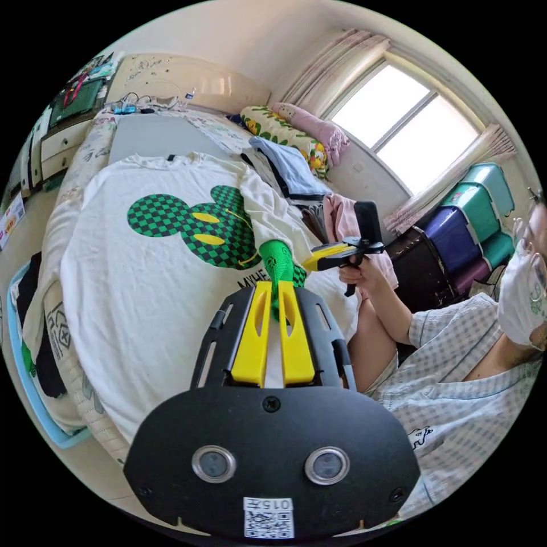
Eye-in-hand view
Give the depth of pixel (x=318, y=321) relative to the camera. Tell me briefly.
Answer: Around 85 millimeters.
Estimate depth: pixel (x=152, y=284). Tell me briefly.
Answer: Estimated at 163 millimeters.
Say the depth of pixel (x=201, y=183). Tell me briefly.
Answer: Approximately 312 millimeters.
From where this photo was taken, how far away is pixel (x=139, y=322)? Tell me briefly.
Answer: The depth is 134 millimeters.
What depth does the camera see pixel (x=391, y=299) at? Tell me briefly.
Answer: Maybe 312 millimeters.
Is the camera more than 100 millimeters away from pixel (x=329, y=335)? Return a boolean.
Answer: false
